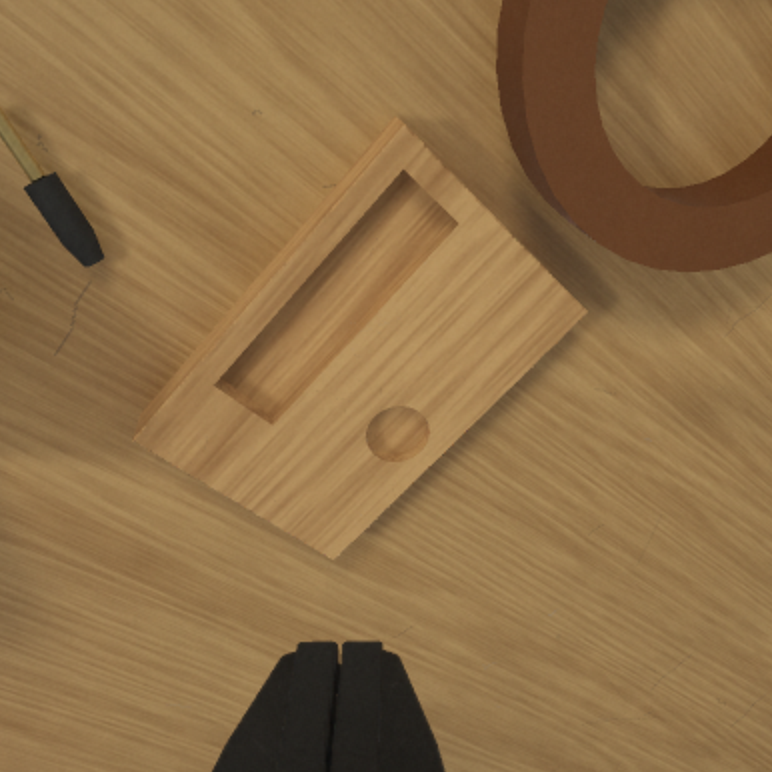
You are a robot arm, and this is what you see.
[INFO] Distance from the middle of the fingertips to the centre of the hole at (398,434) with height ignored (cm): 2.9 cm
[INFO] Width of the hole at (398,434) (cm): 2.0 cm
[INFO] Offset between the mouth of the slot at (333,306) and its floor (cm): 0.8 cm
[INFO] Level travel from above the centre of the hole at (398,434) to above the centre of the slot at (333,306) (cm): 4.6 cm
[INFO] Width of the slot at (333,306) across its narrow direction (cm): 2.1 cm
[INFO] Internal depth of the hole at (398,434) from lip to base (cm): 0.5 cm
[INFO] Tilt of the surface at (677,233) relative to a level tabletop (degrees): 0°
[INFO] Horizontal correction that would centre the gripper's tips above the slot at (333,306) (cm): 2.8 cm
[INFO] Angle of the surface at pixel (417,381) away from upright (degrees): 90°
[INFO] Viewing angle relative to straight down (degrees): 27°
